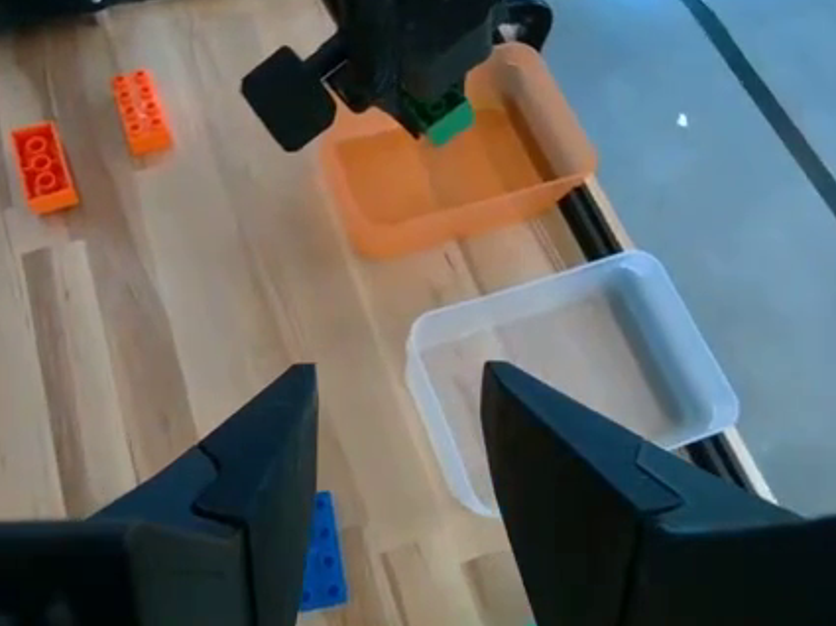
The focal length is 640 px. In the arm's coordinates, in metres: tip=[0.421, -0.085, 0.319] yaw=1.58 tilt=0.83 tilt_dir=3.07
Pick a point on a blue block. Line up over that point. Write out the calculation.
Blue block: at (323, 563)
Going straight down, the gripper lands at: (320, 538)
Error right in the picture ≈ 0.001 m
Error up in the picture ≈ -0.016 m
Picture right, in the arm's axes = (cos(yaw), sin(yaw)) = (cos(1.58), sin(1.58)) = (-0.009, 1.000)
Picture up, in the arm's axes = (-sin(yaw), cos(yaw)) = (-1.000, -0.009)
Move = error right · picture right + error up · picture up = 0.001 · (-0.009, 1.000) + (-0.016) · (-1.000, -0.009) = (0.016, 0.001) m
New position = tip + move = (0.421, -0.085) + (0.016, 0.001) = (0.437, -0.084) m
Distance to move = √(0.016² + 0.001²) = 0.016 m
Lined up to begin with (within 0.02 m)? 0.016 < 0.02, so yes
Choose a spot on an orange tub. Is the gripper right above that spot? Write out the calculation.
Orange tub: at (423, 195)
Going straight down, the gripper lands at: (320, 538)
Error right in the picture ≈ 0.075 m
Error up in the picture ≈ 0.253 m
Picture right, in the arm's axes = (cos(yaw), sin(yaw)) = (cos(1.58), sin(1.58)) = (-0.009, 1.000)
Picture up, in the arm's axes = (-sin(yaw), cos(yaw)) = (-1.000, -0.009)
Move = error right · picture right + error up · picture up = 0.075 · (-0.009, 1.000) + 0.253 · (-1.000, -0.009) = (-0.254, 0.073) m
New position = tip + move = (0.421, -0.085) + (-0.254, 0.073) = (0.167, -0.012) m
Distance to move = √((-0.254)² + 0.073²) = 0.264 m
Lined up (within 0.02 m)? 0.264 ≥ 0.02, so no
